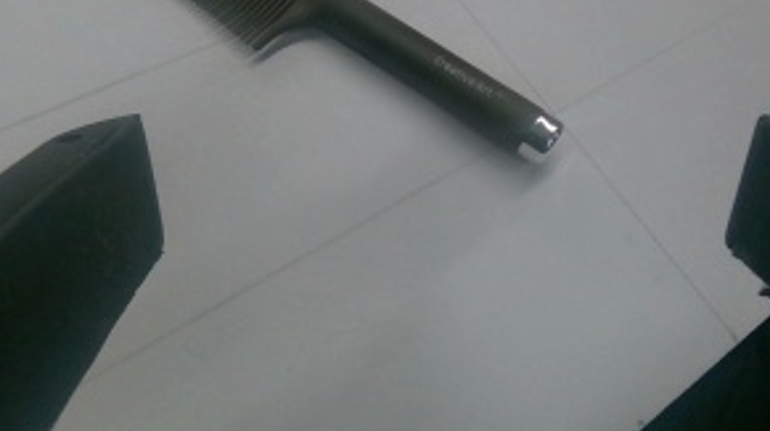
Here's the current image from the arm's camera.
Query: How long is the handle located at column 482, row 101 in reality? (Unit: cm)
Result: 10.6 centimetres
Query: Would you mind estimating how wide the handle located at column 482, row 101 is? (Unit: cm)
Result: 1.8 centimetres
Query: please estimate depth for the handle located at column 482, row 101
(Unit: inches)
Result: 8.3 inches
